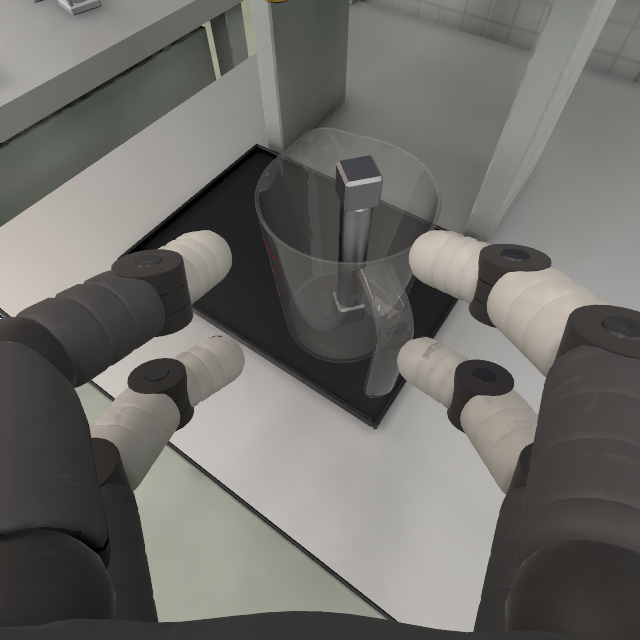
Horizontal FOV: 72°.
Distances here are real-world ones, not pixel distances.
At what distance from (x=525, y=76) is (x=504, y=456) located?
0.316 m

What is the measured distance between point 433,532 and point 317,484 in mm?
89

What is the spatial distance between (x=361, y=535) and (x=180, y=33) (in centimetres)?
84.5

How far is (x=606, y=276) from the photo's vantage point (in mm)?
430

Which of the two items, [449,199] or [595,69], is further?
[595,69]

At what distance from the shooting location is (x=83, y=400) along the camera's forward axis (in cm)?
126.9

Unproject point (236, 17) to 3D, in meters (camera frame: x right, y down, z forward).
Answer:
(-0.169, -0.612, 0.881)

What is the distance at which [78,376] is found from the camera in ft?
0.274

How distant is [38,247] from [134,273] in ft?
1.457

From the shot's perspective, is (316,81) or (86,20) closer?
(316,81)

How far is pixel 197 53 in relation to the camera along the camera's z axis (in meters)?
0.908

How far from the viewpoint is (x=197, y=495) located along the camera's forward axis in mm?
1127

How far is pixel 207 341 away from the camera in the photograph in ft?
0.462

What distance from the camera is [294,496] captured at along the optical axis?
0.323 meters

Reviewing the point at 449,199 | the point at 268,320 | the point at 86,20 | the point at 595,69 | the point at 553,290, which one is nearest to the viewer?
the point at 553,290

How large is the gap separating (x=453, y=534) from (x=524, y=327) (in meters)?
0.271

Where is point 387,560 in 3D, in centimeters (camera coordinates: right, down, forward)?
(4.7, 16.6, 30.0)

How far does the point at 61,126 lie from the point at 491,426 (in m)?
0.880

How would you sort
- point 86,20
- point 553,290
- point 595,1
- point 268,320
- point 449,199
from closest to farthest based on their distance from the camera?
1. point 553,290
2. point 595,1
3. point 268,320
4. point 449,199
5. point 86,20

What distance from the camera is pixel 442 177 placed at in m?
0.509

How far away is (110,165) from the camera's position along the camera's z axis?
0.525 meters

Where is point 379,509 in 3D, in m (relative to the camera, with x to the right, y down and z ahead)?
(0.043, 0.138, 0.318)

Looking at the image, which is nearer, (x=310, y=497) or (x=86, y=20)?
(x=310, y=497)
